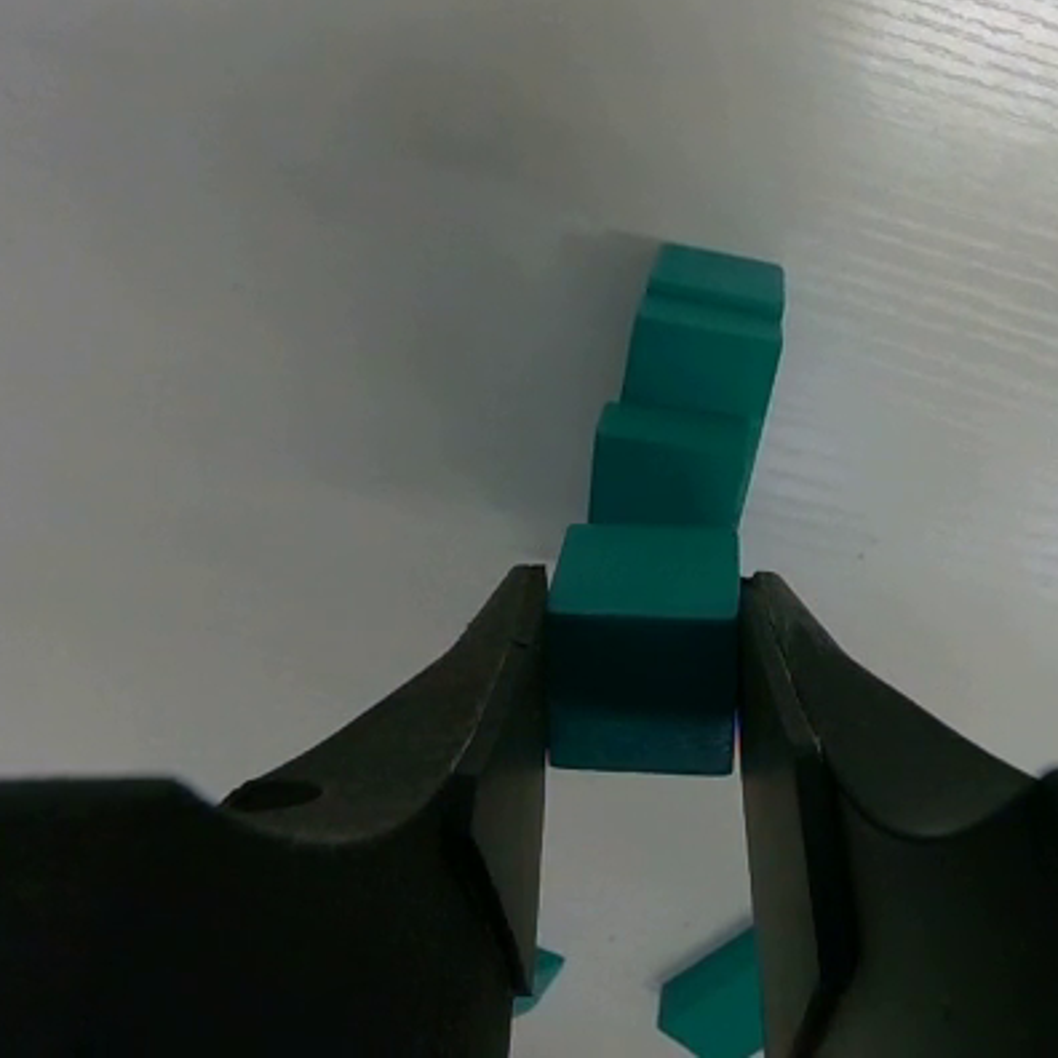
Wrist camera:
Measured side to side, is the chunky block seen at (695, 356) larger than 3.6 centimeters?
no
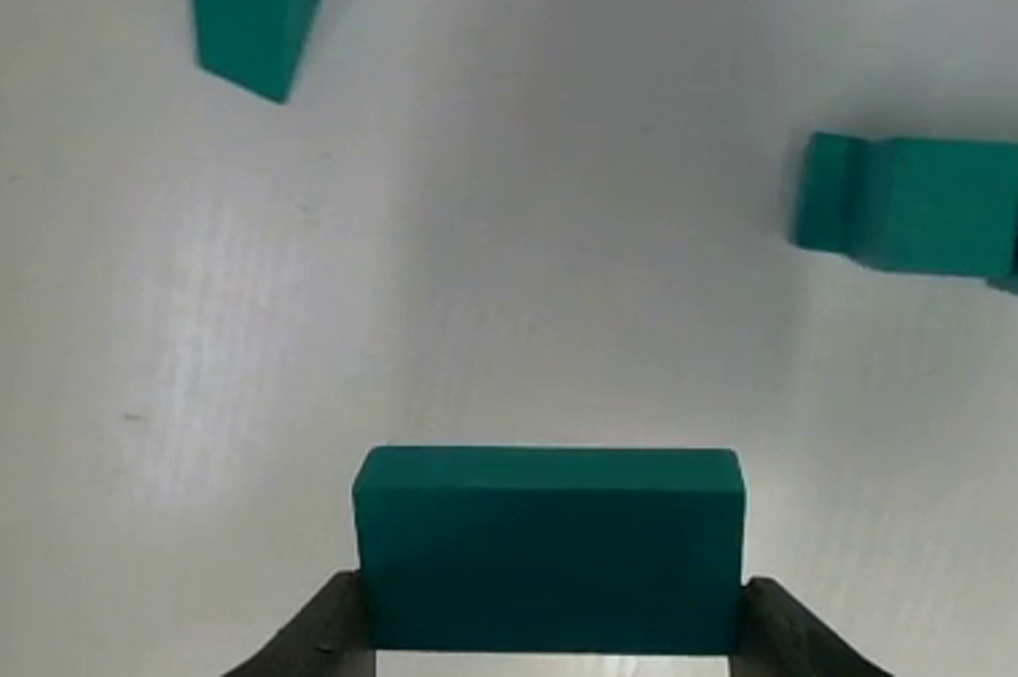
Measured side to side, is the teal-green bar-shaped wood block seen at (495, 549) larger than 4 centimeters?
no
